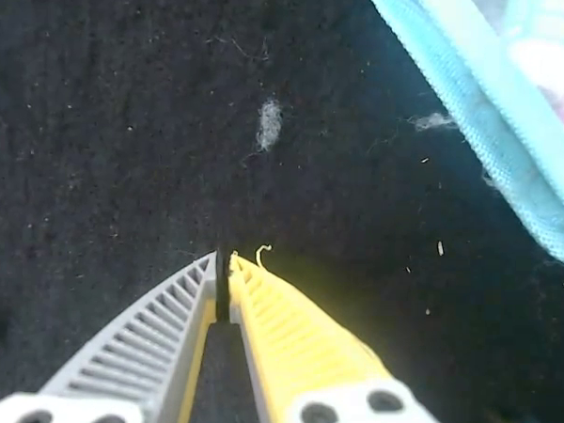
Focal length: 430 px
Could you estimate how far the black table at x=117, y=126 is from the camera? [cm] 15.2
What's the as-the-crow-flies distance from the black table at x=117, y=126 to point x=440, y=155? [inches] 4.5
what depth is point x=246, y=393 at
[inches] 5.6
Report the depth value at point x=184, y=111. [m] 0.151
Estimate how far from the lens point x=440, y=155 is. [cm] 14.6
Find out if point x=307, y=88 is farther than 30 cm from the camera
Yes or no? No.
